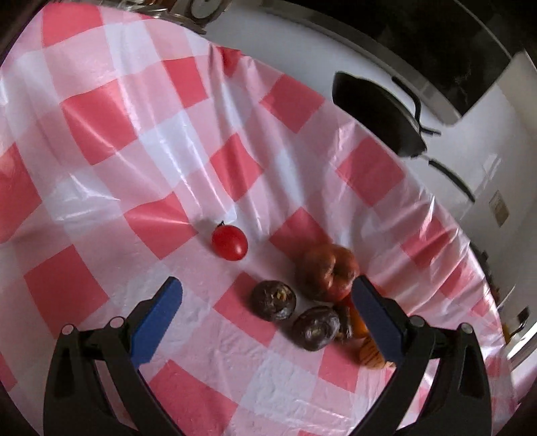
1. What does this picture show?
Several small, round, fruit-like items in red, brown and dark colours sit on a red and white checkered cloth, with gripper fingers in the foreground and dark objects in the background.
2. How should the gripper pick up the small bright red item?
Close the fingers on it gently from both sides, since it looks soft and could be squashed.
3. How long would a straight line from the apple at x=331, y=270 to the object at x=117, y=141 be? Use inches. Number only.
8.4
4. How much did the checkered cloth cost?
The photo can't tell me that.
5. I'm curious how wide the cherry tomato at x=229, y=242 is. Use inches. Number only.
1.4
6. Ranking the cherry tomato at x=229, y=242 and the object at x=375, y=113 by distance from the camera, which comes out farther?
object at x=375, y=113
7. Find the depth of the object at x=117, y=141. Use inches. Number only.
4.5
